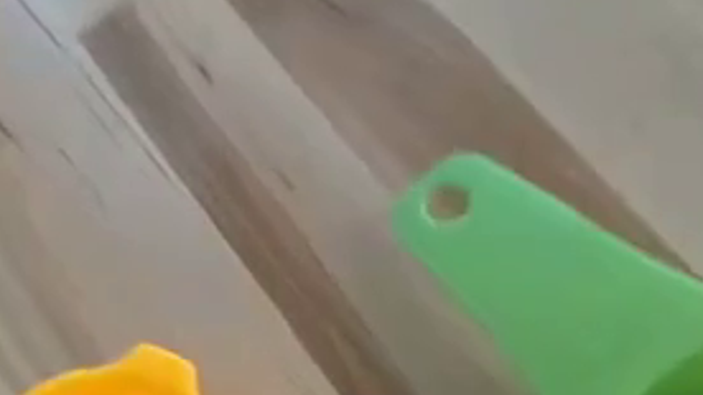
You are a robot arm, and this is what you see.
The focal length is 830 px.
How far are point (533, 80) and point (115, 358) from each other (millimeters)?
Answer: 140 millimeters
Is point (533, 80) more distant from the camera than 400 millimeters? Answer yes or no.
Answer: No
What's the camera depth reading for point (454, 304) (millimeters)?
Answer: 227 millimeters
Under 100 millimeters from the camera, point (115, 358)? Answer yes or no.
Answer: No
